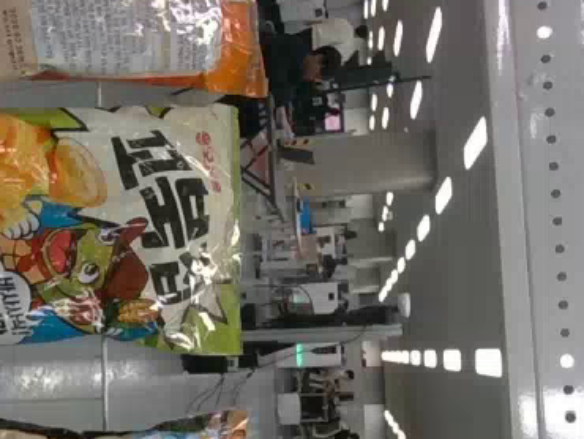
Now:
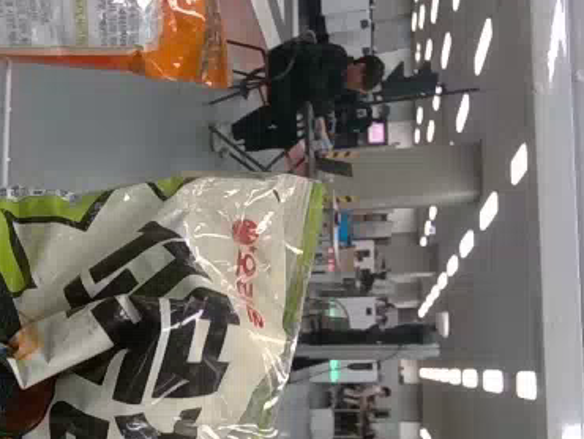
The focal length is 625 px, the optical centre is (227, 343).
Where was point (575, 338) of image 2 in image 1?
[524, 274]
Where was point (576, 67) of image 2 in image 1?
[520, 87]
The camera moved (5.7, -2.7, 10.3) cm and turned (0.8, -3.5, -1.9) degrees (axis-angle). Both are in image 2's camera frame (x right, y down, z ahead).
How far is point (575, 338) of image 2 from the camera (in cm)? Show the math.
Match in image 1: (524, 274)
Lens distortion: small
Corrected for the turn = (524, 274) rotated by (-0.8, 3.5, 1.9) degrees = (574, 292)
Disparity in y = 292 - 338 = -46 px
Pixels from centre = 292 - 343 = -51 px
Depth = (focal length * move down - pixels from centre * move ahead) / disparity = (625 * (-2.7) - (-51) * 10.3) / (-46) = (-1687.5 - (-525.3)) / (-46) = -1162.2 / (-46) = 25.3 cm
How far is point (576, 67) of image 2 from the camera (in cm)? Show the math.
Match in image 1: (520, 87)
Lens distortion: small
Corrected for the turn = (520, 87) rotated by (-0.8, 3.5, 1.9) degrees = (575, 100)
Disparity in y = 100 - 67 = 33 px
Pixels from centre = 100 - 343 = -243 px
Depth = (focal length * move down - pixels from centre * move ahead) / disparity = (625 * (-2.7) - (-243) * 10.3) / 33 = (-1687.5 - (-2502.9)) / 33 = 815.4 / 33 = 24.7 cm
